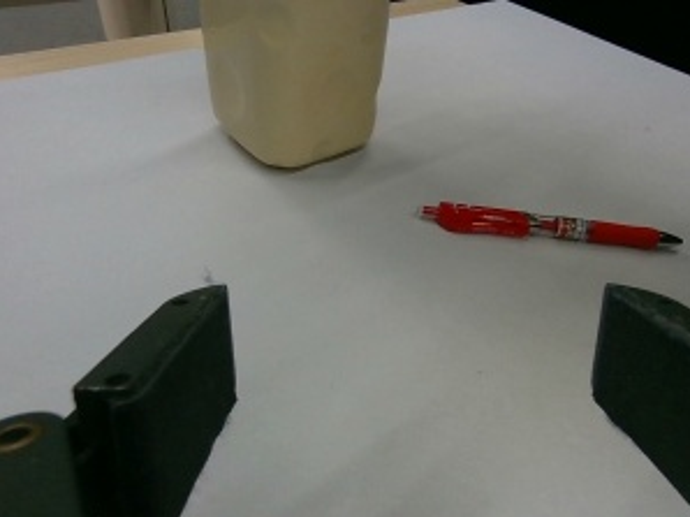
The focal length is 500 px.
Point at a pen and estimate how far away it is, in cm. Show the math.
Location: (549, 226)
Endpoints: (419, 214), (682, 240)
Apparent span = sqrt((682 - 419)**2 + (240 - 214)**2) = 264 px
Real span ~ 14.9 cm
Depth = focal length * real span / apparent span = 500 * 14.9 / 264 = 28.2 cm
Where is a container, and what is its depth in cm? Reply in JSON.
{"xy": [295, 77], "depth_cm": 25.3}
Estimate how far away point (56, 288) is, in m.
0.22
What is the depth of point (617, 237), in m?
0.28
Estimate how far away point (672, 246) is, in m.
0.29
